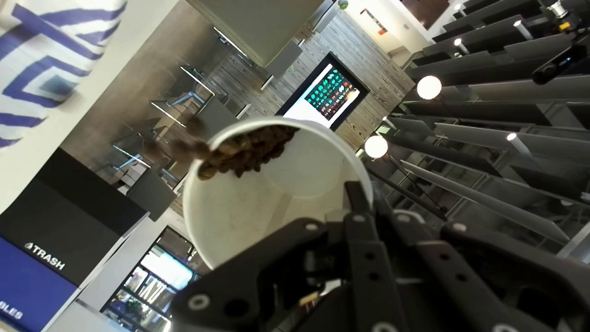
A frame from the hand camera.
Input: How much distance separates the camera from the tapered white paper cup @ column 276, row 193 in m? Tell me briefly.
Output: 0.23 m.
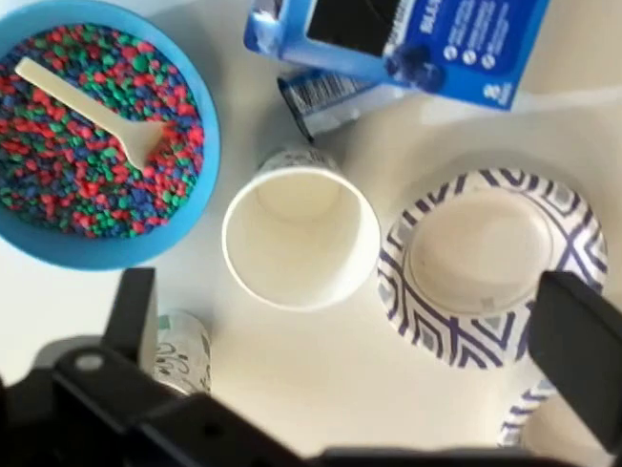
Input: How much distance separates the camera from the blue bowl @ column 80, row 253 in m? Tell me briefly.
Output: 0.46 m.
